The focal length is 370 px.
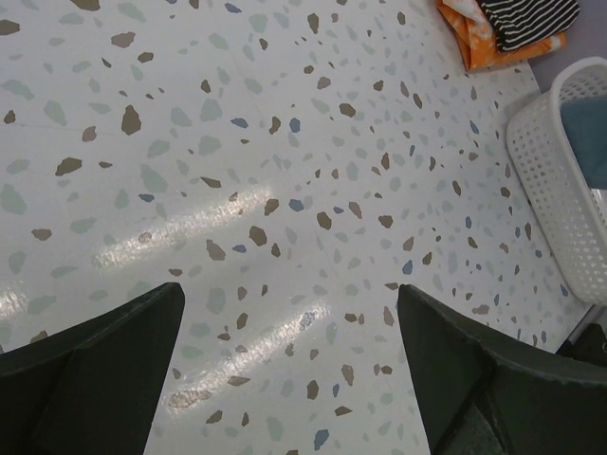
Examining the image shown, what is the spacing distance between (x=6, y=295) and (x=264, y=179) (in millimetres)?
206

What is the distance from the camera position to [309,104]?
378mm

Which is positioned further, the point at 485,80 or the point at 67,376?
the point at 485,80

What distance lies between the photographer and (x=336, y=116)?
39.2cm

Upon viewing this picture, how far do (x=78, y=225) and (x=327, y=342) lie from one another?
22.6 cm

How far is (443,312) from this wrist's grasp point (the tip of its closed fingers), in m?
0.06

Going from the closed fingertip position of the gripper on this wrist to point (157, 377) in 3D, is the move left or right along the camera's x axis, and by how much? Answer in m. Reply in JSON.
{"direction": "left", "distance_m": 0.043}

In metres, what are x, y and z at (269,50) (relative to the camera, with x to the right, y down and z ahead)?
(-0.040, -0.179, 0.367)

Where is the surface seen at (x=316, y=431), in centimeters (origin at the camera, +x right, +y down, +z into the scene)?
(0.6, 17.6, 32.2)

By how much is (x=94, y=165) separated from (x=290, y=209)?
16.4 cm

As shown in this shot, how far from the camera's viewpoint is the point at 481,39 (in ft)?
1.56

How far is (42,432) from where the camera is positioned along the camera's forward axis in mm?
69

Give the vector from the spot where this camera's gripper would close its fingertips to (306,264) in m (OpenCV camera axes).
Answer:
(0.006, 0.008, 0.197)

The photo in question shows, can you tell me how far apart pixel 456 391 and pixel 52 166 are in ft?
0.96

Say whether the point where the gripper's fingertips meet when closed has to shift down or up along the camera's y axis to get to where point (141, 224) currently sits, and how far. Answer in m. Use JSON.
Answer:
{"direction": "up", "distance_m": 0.029}

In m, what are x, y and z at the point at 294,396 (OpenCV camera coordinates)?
(-0.013, 0.143, 0.318)

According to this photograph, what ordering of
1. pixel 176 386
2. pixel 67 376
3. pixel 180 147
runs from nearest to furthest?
pixel 67 376
pixel 176 386
pixel 180 147

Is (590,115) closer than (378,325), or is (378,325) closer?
(378,325)

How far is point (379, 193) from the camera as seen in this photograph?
0.40 m

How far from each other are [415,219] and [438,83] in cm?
19.6

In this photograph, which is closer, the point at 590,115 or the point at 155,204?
the point at 155,204

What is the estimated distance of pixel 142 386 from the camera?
111 mm

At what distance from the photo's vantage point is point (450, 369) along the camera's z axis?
95mm

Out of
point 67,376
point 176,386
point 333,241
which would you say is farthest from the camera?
point 333,241

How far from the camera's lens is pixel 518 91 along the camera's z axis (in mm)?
570

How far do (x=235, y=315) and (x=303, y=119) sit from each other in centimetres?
20.1

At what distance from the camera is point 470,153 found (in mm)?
489
